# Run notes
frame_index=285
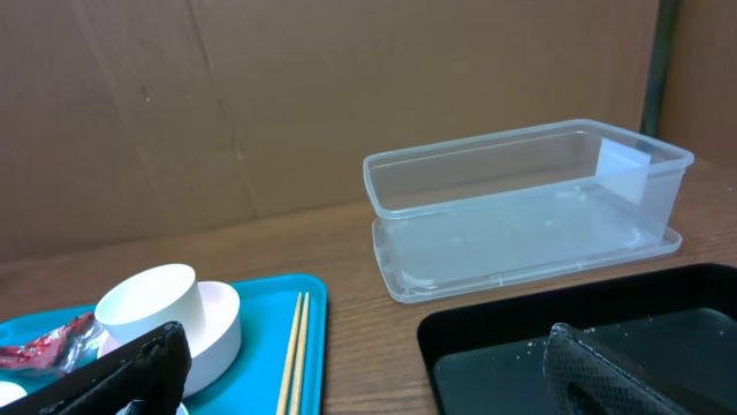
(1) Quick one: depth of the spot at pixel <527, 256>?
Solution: 398 millimetres from the camera.
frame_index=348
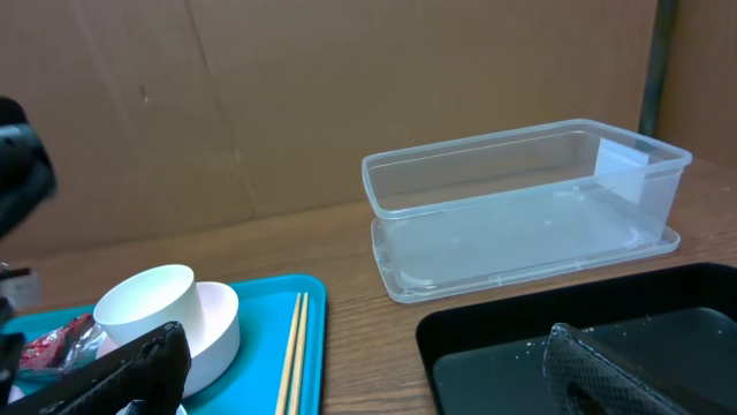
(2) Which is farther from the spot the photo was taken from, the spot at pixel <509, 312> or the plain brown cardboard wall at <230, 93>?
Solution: That's the plain brown cardboard wall at <230, 93>.
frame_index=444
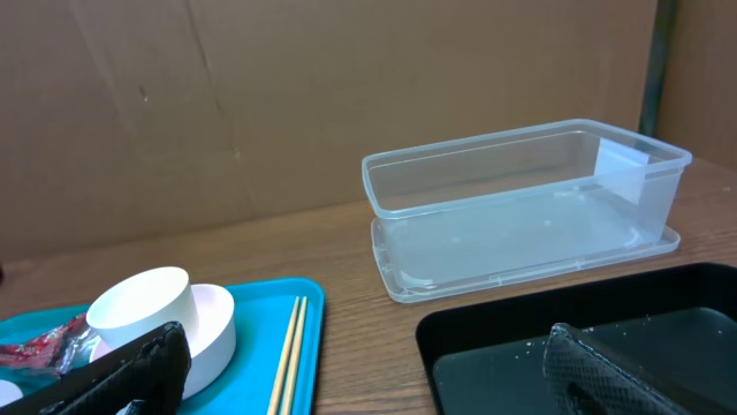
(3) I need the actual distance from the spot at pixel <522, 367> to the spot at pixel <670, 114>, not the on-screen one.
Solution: Somewhere around 578 millimetres.
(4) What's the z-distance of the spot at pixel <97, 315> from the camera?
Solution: The spot at pixel <97, 315> sits about 294 millimetres away.
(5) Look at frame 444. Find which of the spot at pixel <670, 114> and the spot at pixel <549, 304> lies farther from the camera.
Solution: The spot at pixel <670, 114> is the more distant one.
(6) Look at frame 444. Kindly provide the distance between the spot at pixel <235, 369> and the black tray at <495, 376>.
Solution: I'd say 227 millimetres.
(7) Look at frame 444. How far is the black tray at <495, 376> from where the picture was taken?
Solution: The depth is 294 millimetres.
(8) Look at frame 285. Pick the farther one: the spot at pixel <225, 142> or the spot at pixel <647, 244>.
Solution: That would be the spot at pixel <225, 142>.
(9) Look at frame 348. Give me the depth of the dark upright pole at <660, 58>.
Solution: Somewhere near 598 millimetres.
